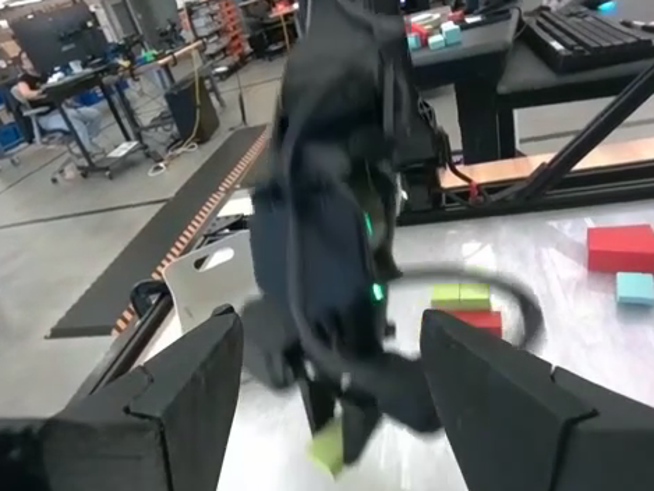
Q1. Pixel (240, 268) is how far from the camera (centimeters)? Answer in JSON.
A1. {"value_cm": 62.8}

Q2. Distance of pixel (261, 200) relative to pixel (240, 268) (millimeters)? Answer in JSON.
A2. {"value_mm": 424}

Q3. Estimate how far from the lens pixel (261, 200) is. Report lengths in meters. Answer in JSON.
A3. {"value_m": 0.217}

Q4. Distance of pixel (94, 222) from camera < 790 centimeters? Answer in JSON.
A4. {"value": true}

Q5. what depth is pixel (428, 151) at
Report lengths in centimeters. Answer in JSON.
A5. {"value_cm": 60.2}

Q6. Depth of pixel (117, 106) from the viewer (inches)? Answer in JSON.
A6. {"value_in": 179.6}

